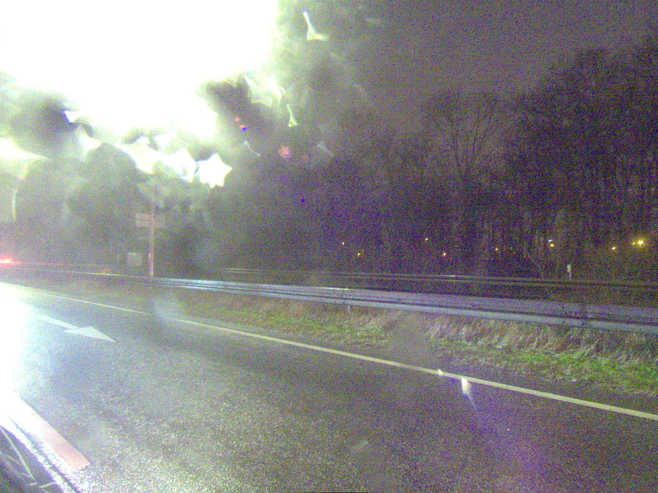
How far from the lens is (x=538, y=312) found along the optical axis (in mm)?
5434

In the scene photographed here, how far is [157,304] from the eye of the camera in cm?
1179

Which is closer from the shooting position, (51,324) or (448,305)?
(448,305)

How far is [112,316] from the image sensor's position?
9946 mm

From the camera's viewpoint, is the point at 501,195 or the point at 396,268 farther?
the point at 501,195

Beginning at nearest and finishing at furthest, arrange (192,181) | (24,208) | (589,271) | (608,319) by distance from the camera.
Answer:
1. (608,319)
2. (589,271)
3. (24,208)
4. (192,181)

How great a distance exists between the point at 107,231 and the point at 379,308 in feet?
176

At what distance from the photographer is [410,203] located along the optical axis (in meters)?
26.0

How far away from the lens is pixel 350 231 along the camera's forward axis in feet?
84.7

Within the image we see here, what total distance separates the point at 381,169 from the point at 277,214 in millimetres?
32630

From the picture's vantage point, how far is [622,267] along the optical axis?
51.9 feet

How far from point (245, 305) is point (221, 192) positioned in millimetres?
70035

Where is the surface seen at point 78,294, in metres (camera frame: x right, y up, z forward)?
(-9.32, -1.75, 15.60)

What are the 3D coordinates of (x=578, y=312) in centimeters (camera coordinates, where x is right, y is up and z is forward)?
(319, -83, 517)

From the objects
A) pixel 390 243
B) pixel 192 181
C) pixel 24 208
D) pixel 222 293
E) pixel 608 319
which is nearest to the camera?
pixel 608 319

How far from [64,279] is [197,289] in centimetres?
1285

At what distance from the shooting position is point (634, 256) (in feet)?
53.1

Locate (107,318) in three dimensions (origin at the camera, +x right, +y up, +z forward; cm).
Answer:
(-508, -161, 959)

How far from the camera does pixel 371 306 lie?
7344mm

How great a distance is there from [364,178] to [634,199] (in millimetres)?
16914

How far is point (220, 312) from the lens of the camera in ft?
32.1

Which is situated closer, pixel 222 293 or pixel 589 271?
pixel 222 293

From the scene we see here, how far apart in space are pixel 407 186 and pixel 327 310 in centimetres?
1795
